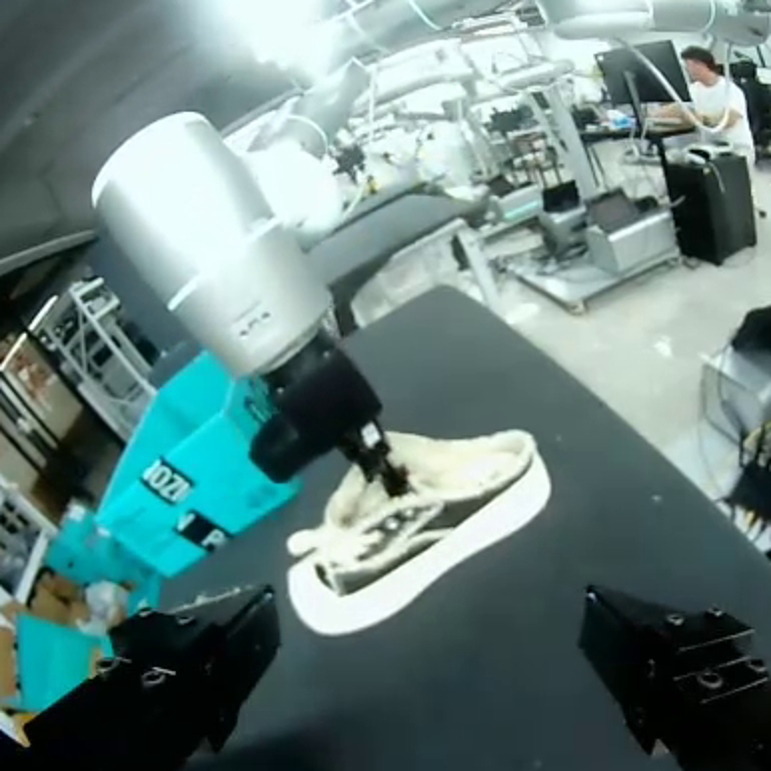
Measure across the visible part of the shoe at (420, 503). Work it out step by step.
Physical size ≈ 26.0 cm
Opposite edges: (290, 593), (524, 432)
Apparent size = √((524 - 290)² + (593 - 432)²) = 284 px
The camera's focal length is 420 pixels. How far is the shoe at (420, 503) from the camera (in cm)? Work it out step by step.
Depth = focal length × physical size / apparent size = 420 × 26.0 / 284 = 38.5 cm
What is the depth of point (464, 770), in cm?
23.6
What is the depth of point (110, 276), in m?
1.36
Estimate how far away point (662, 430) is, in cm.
120.3
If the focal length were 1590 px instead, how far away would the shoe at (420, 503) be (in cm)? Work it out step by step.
Depth = focal length × physical size / apparent size = 1590 × 26.0 / 284 = 145.6 cm
